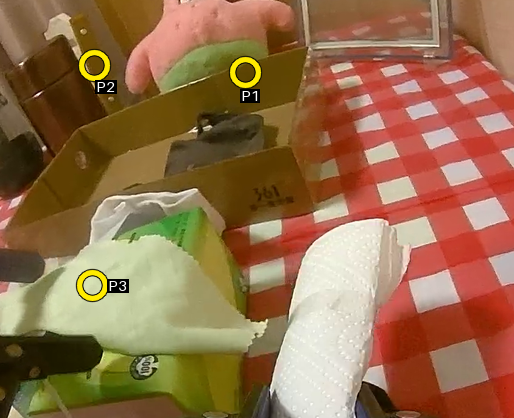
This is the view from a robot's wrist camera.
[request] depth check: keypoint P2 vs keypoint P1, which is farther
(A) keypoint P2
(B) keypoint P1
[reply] A
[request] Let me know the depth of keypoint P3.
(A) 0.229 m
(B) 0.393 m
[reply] A
